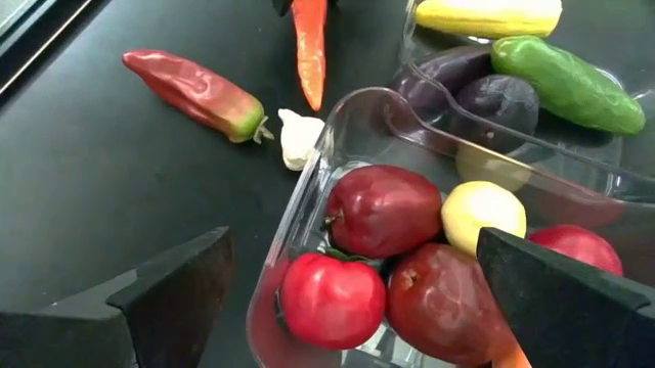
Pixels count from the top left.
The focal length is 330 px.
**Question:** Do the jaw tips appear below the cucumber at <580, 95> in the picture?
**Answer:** Yes

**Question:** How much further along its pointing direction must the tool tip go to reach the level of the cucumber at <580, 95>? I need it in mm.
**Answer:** 186 mm

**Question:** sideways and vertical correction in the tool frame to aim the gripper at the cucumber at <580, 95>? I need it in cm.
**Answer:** Right 19.7 cm, then up 3.4 cm

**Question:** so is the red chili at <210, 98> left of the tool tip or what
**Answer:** Yes

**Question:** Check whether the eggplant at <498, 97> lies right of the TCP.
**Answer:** Yes

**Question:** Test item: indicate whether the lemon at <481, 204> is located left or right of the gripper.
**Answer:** Right

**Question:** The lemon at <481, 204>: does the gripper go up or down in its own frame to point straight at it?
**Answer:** Down

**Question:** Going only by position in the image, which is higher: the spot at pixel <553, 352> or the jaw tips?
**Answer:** The jaw tips

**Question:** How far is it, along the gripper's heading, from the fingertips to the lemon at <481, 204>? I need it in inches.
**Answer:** 4.2 in

